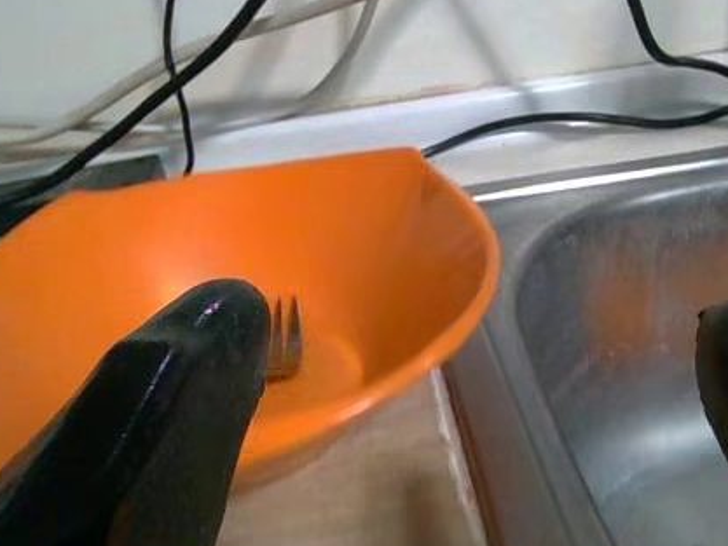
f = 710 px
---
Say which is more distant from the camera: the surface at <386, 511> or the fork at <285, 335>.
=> fork at <285, 335>
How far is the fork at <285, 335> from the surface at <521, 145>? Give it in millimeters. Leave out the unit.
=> 229
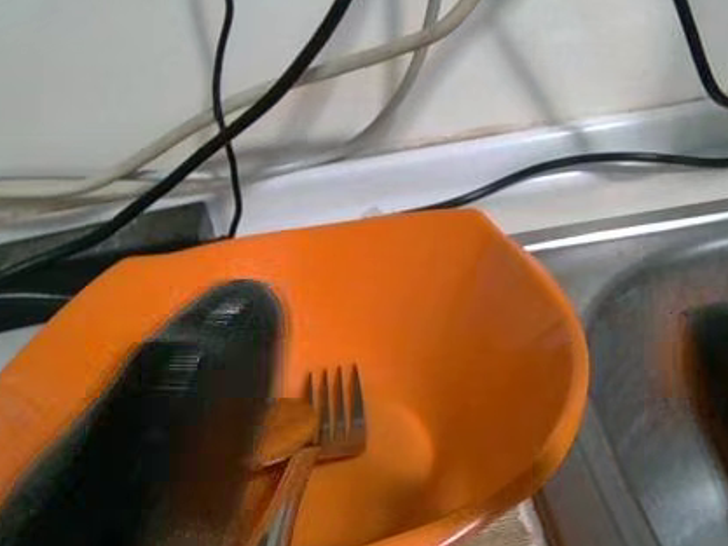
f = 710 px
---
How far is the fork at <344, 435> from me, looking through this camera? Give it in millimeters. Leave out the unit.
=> 258
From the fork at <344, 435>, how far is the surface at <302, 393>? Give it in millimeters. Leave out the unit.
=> 34
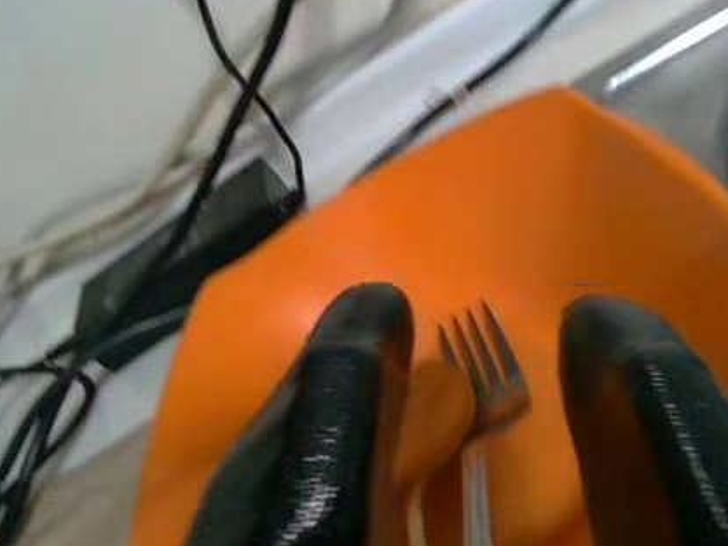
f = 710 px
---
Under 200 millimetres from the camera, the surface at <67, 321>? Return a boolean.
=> False
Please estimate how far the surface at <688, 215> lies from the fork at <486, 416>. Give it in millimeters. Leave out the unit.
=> 91
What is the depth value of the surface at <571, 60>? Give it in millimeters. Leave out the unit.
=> 337
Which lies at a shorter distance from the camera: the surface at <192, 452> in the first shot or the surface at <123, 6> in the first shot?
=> surface at <192, 452> in the first shot
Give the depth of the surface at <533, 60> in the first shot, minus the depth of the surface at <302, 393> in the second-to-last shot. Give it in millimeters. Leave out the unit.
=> 154
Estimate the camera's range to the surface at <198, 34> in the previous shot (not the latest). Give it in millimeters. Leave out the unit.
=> 396
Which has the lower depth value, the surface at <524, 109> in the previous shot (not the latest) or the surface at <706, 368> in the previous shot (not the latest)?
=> surface at <706, 368> in the previous shot (not the latest)
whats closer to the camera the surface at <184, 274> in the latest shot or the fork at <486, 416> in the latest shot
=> fork at <486, 416> in the latest shot
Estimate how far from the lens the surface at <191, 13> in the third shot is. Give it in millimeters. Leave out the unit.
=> 351
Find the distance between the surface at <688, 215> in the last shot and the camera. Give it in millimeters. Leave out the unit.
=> 169
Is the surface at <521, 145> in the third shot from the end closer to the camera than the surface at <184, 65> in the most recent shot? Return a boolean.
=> False
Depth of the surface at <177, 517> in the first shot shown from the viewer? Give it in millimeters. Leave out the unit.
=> 73
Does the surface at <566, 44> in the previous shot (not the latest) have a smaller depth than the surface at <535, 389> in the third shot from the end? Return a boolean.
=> False
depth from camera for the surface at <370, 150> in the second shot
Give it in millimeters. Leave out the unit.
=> 439
